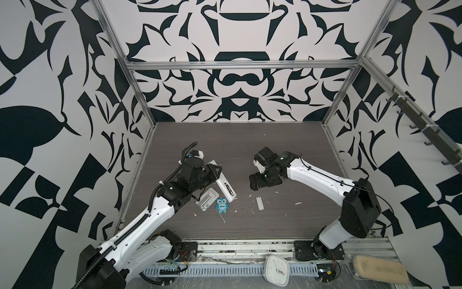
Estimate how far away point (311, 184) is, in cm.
53.7
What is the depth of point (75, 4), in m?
0.67
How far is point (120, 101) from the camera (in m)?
0.93
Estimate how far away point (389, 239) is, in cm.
77.9
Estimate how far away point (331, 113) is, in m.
1.19
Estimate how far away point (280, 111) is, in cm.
121.5
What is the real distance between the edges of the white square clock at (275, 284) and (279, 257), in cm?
8.7
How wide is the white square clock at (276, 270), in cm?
9.8
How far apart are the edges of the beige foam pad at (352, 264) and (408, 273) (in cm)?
19.8
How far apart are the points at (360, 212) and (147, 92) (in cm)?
114.9
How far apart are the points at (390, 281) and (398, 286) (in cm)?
5.2
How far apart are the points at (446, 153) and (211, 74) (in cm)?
97.8
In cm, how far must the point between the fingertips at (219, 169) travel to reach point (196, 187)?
17.7
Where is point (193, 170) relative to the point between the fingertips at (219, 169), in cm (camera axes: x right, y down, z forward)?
-6.9, -2.6, -20.3
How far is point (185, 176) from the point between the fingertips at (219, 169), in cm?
23.0
